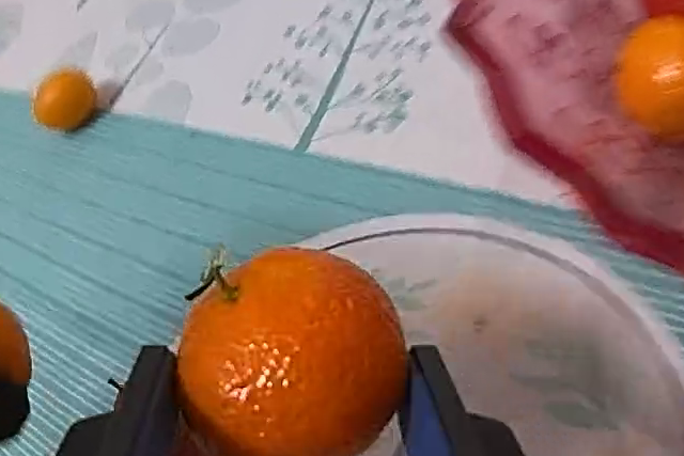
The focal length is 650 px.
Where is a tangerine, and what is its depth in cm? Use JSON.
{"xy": [294, 364], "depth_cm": 10.2}
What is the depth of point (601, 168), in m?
0.15
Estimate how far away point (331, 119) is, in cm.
28.1
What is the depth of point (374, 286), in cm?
11.8
